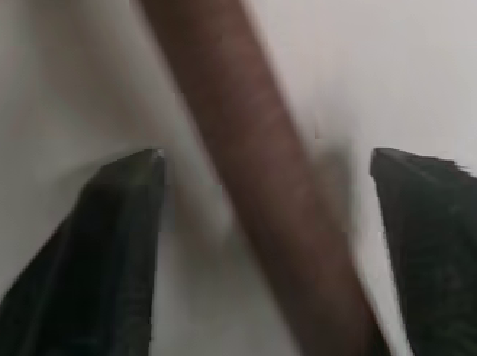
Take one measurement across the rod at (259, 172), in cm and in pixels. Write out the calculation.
Physical size: about 1.2 cm
Endpoints: (225, 189), (304, 152)
Apparent size = sqrt((304 - 225)^2 + (189 - 152)^2) = 87 px
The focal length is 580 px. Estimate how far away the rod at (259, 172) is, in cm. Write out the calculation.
Depth = focal length * physical size / apparent size = 580 * 1.2 / 87 = 8.0 cm
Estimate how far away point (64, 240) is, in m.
0.074
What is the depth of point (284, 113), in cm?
8.0
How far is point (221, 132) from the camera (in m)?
0.077
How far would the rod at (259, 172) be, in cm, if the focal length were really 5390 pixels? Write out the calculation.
Depth = focal length * physical size / apparent size = 5390 * 1.2 / 87 = 74.3 cm
